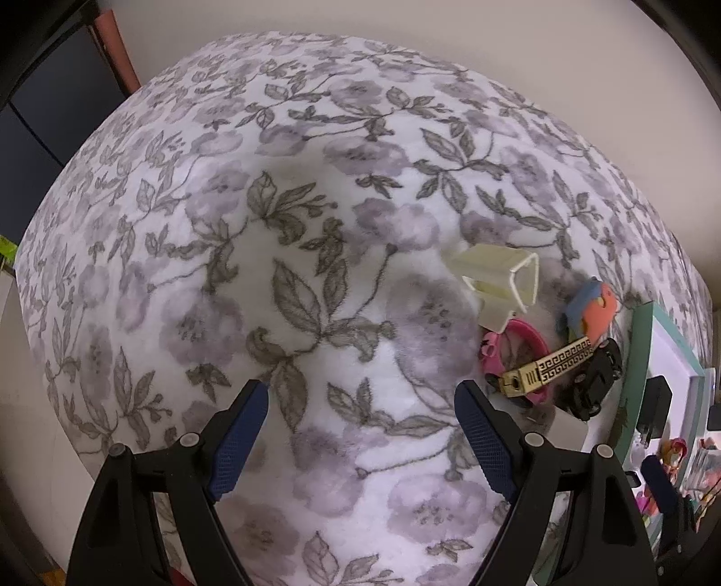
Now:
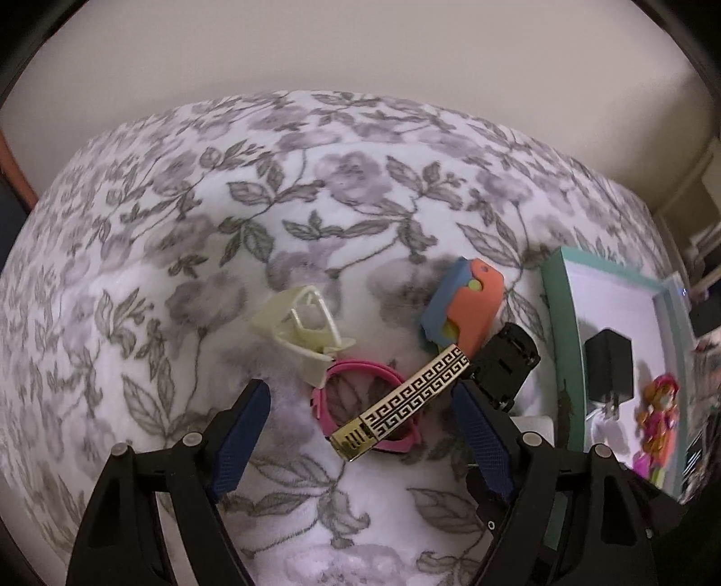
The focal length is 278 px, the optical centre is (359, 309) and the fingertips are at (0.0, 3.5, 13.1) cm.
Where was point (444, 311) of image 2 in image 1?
[581, 311]
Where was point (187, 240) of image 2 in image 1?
[379, 162]
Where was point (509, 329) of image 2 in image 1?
[608, 344]
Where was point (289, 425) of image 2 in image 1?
[454, 356]
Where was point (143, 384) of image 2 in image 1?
[305, 275]
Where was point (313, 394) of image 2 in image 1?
[488, 336]
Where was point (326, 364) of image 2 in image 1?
[508, 316]
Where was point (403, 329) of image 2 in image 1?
[548, 312]
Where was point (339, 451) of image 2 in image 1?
[510, 385]
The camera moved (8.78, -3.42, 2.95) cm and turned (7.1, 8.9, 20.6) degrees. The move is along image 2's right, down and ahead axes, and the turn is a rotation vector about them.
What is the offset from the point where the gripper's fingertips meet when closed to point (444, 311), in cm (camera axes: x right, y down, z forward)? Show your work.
Same point in image 1: (581, 311)
Lens distortion: too large to triangulate
Depth: about 16.2 cm
Right of the camera = (x - centre x) * depth / focal length = (444 - 359) * 16.2 / 278 = 5.0 cm
Down from the camera = (y - centre y) * depth / focal length = (311 - 309) * 16.2 / 278 = 0.1 cm
Offset = (right, down, depth) - fingertips = (5.0, 0.1, 16.2) - (0.0, 3.5, 13.1) = (5.0, -3.4, 3.1) cm
Between the fingers? no
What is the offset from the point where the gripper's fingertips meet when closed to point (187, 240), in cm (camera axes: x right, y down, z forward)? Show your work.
Same point in image 1: (379, 162)
Lens distortion: too large to triangulate
Depth: about 19.5 cm
Right of the camera: about -14.4 cm
Down from the camera: about -5.8 cm
Offset = (right, down, depth) - fingertips = (-14.4, -5.8, 19.5) - (0.0, 3.5, 13.1) = (-14.4, -9.3, 6.4) cm
Between the fingers? no
